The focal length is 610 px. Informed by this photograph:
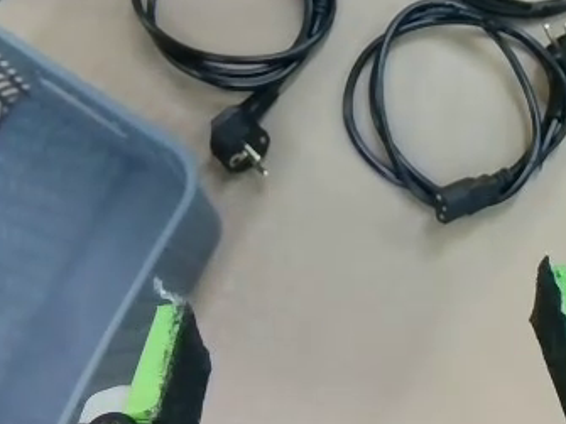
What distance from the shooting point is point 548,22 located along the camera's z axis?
0.433 metres

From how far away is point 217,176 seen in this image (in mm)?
436

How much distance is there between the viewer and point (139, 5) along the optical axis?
0.445m

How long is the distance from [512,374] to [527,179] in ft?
0.443

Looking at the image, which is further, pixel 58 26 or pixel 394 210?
pixel 58 26

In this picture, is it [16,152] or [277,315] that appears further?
[16,152]

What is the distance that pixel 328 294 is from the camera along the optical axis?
41.3cm

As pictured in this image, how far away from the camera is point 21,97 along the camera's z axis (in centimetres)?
45.8

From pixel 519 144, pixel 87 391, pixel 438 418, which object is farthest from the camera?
pixel 519 144

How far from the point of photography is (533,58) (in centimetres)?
42.8

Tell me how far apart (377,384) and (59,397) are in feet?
0.744

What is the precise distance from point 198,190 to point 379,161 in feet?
0.513

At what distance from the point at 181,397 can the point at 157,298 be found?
0.741 ft

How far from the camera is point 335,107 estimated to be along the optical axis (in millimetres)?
437

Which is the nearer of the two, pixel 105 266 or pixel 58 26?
pixel 105 266

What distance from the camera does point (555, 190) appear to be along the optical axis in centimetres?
40.9

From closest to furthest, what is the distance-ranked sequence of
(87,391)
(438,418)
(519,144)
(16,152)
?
(87,391)
(438,418)
(519,144)
(16,152)

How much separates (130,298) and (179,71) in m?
0.213

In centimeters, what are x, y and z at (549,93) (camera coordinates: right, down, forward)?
(19.8, -8.7, 42.1)

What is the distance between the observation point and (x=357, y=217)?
42.1 centimetres

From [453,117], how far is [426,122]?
0.81 inches

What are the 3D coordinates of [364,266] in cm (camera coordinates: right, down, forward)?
(5.4, 3.7, 41.5)

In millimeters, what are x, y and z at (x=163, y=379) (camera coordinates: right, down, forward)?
(-24, 33, 118)
